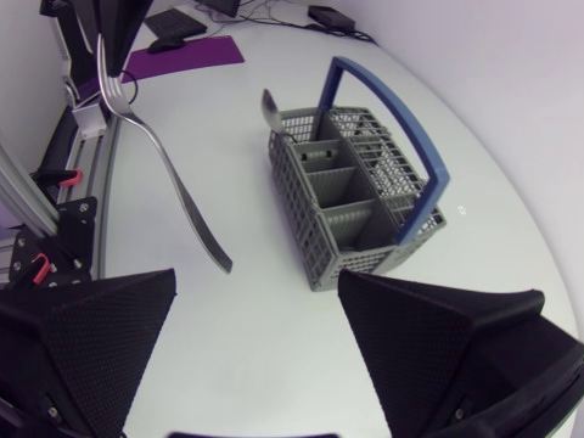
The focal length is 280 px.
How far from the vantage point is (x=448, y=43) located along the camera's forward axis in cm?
61.2

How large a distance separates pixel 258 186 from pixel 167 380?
0.310 metres

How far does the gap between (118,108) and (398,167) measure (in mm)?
318

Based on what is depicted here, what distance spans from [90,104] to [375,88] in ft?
1.535

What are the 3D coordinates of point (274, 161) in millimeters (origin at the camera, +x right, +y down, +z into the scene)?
(-25, -84, 394)

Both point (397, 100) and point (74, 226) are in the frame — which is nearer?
point (397, 100)

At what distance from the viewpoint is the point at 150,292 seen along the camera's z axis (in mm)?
78

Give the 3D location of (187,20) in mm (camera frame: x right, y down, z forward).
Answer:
(-390, -788, 827)

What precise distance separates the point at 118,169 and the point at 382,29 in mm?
1033

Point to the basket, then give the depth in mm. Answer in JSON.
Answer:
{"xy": [296, 183], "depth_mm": 320}

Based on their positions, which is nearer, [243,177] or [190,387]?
[190,387]

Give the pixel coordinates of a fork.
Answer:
[164, 164]

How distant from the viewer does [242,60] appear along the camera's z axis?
67.7 cm

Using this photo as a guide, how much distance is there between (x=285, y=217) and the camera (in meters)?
0.406

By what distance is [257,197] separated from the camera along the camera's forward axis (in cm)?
42.0

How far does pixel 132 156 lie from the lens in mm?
435

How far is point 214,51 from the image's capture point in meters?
0.700

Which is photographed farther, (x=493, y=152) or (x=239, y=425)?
(x=493, y=152)

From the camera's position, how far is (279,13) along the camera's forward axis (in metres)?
1.020
